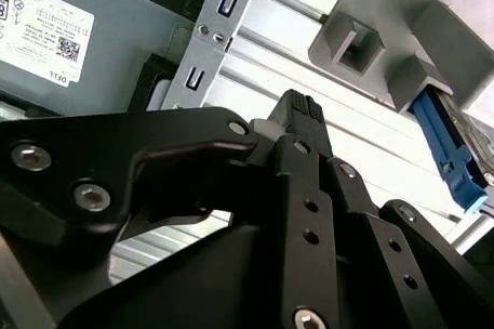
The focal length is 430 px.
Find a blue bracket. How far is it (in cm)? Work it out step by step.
Pixel: (451, 157)
Edge pixels: (435, 158), (464, 144)
Size in pixels = sqrt((464 - 435)**2 + (158 - 144)**2) = 32 px
True size ~ 2.0 cm
Distance = focal length * true size / size in pixels = 430 * 2.0 / 32 = 26.9 cm
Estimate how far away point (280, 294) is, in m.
0.067
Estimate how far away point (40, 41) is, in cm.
20.3
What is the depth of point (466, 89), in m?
0.227
